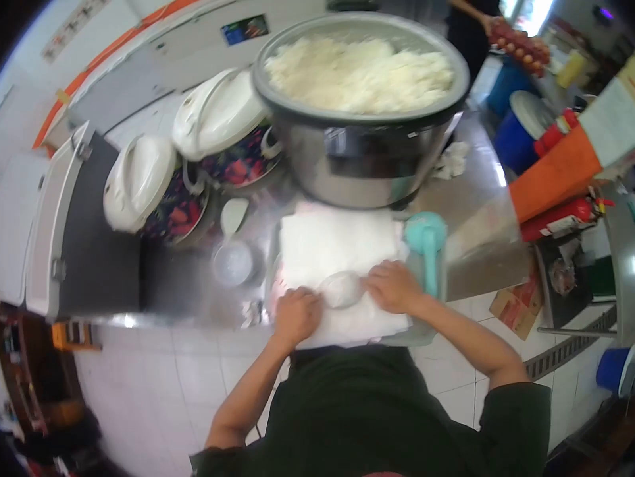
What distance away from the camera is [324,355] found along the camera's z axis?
42.8cm

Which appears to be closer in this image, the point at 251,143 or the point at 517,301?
the point at 251,143

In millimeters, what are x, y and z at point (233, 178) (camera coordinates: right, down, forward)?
(-208, -148, 569)

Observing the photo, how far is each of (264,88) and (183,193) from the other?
31.1 centimetres

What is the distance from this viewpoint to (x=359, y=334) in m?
0.487

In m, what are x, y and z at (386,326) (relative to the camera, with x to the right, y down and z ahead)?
(0.146, 0.187, 0.480)

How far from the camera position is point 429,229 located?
485mm

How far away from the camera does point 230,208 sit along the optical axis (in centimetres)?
60.8

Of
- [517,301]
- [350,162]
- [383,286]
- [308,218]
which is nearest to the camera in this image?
[350,162]

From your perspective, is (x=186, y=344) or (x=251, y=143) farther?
(x=186, y=344)

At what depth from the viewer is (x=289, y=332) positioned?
1.397 ft

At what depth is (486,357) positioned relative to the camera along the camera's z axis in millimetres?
300

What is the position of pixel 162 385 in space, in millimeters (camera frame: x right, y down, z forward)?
(-1161, 1052, 1279)

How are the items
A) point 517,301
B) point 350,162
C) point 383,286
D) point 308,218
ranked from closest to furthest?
1. point 350,162
2. point 383,286
3. point 308,218
4. point 517,301

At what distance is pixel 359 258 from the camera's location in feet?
1.756

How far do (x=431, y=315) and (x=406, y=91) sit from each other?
0.373 meters

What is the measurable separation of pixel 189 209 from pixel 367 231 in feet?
1.424

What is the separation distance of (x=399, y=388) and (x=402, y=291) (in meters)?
0.191

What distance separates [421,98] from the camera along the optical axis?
10.77 inches

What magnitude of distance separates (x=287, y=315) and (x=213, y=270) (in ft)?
0.764

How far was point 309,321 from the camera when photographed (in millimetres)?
443

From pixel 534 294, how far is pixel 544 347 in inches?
17.91
